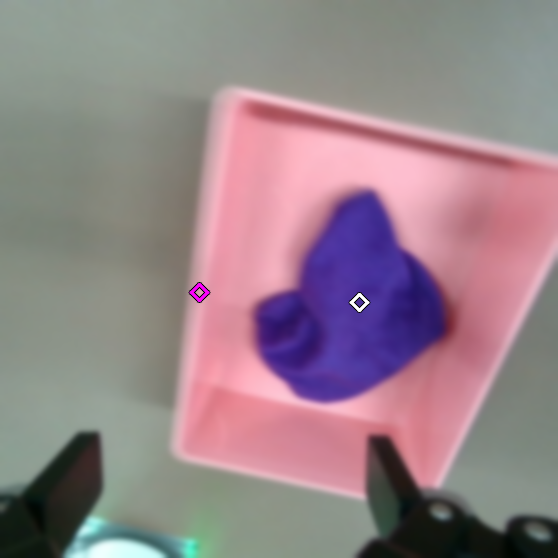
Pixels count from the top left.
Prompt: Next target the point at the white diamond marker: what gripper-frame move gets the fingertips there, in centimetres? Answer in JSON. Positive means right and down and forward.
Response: {"right_cm": 10, "down_cm": -1, "forward_cm": 26}

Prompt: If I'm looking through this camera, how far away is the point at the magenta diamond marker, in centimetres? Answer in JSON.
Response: {"estimate_cm": 35}

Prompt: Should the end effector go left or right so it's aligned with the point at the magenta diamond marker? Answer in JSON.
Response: {"estimate": "left"}

